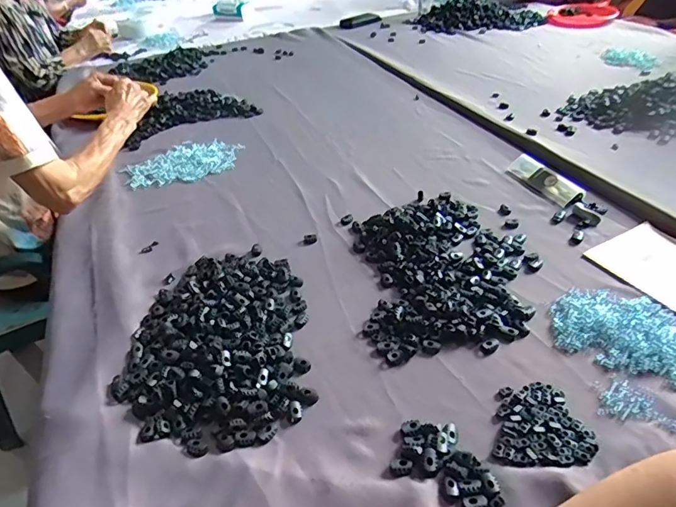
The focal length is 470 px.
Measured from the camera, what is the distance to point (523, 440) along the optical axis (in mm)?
485

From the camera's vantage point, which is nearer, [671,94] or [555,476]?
[555,476]

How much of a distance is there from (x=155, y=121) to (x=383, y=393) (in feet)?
3.311

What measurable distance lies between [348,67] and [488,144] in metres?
0.688

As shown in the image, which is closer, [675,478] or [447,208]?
[675,478]

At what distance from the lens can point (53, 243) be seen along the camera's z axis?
85.4 centimetres

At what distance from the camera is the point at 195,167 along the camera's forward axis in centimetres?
102.0

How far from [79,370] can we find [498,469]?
505 millimetres

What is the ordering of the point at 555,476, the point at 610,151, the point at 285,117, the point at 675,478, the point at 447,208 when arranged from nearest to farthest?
the point at 675,478 → the point at 555,476 → the point at 447,208 → the point at 610,151 → the point at 285,117

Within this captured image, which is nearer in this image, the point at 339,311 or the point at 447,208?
the point at 339,311

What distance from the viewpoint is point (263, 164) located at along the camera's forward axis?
1.025 metres

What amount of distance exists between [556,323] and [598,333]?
0.162ft

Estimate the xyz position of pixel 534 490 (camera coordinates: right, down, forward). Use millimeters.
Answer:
(185, 223, 438)

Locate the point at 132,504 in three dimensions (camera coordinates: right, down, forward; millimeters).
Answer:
(-197, 241, 448)

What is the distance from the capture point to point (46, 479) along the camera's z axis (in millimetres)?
467

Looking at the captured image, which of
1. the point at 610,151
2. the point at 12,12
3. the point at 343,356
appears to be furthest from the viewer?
the point at 12,12

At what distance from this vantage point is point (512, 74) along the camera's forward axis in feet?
4.535

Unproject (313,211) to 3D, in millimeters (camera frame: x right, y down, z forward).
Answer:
(-46, -79, 868)

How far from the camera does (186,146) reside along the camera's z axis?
3.661ft

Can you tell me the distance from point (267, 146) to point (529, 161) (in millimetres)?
574

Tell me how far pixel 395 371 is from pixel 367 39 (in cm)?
156.2

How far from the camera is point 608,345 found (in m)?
0.574

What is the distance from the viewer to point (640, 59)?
1321 mm
